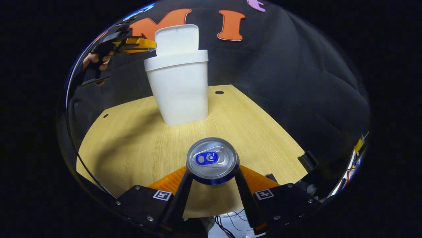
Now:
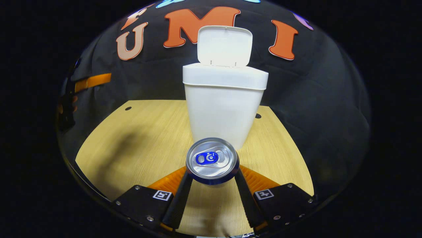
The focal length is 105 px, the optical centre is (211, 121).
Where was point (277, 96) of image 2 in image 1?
[236, 74]
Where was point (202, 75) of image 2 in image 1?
[157, 61]
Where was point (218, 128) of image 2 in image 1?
[179, 100]
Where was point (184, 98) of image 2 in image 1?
[152, 94]
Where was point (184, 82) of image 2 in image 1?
[146, 70]
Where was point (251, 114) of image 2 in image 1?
[203, 83]
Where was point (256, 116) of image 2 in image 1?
[218, 92]
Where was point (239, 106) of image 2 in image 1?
[190, 78]
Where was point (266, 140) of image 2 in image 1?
[230, 109]
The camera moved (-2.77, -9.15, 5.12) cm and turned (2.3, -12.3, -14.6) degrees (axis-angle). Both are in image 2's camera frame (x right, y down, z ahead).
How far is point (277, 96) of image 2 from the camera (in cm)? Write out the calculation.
Match in image 1: (236, 74)
Lens distortion: too large to triangulate
Depth by eye ~ 53.9 cm
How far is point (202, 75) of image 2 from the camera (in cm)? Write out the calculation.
Match in image 1: (157, 61)
Lens distortion: too large to triangulate
Depth by eye ~ 17.9 cm
